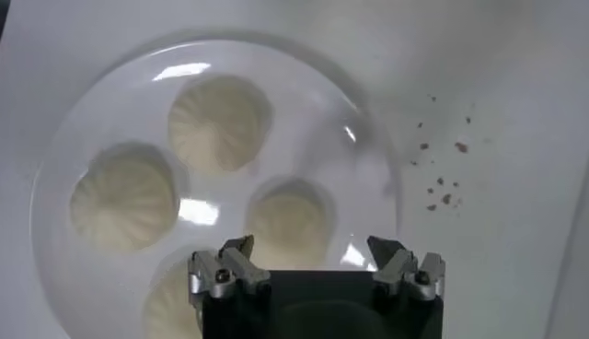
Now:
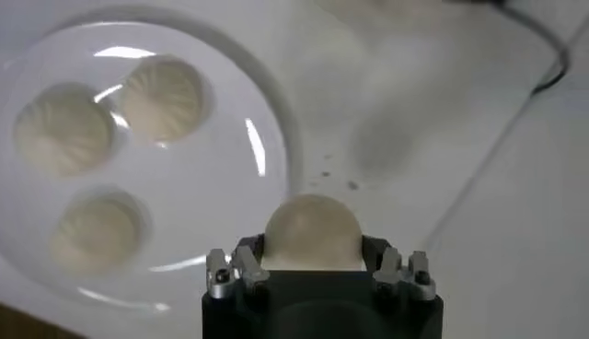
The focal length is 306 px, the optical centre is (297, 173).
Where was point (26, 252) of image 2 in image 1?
out of view
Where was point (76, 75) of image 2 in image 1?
[117, 134]
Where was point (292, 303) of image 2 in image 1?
on the gripper
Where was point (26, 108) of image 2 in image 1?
[76, 186]
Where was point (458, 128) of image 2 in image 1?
[569, 32]
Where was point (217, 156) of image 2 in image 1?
[295, 170]
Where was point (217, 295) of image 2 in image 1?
on the gripper
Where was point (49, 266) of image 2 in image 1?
out of view
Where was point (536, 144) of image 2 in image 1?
out of view
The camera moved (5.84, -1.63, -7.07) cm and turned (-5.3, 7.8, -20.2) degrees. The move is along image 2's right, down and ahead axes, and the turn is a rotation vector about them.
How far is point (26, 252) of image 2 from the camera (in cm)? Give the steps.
In image 1: out of view, so can't triangulate
Depth ≈ 33.4 cm
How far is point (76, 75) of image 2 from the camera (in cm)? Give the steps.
In image 1: (117, 134)
Lens distortion: small
Corrected for the turn = (117, 134) rotated by (5.3, -7.8, 20.2) degrees = (84, 25)
Disparity in y = 25 - 75 = -50 px
Pixels from centre = 25 - 173 = -148 px
Depth = (focal length * move down - pixels from centre * move ahead) / disparity = (306 * (-1.63) - (-148) * (-7.07)) / (-50) = (-498.78 - 1046.36) / (-50) = -1545.14 / (-50) = 30.9 cm
